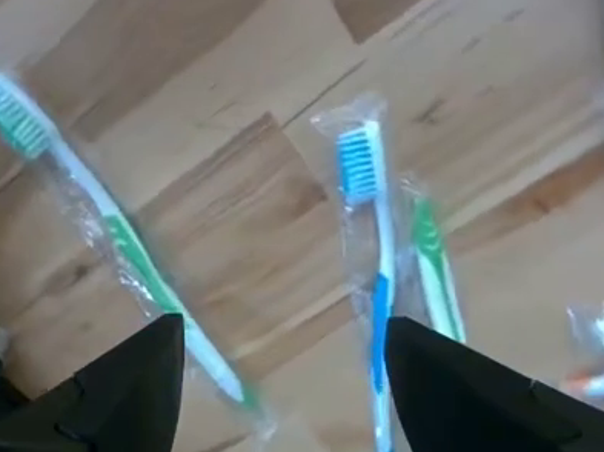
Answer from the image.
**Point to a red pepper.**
No red pepper in view, so I can't say.

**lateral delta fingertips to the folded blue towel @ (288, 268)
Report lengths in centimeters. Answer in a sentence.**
I can't spot any folded blue towel.

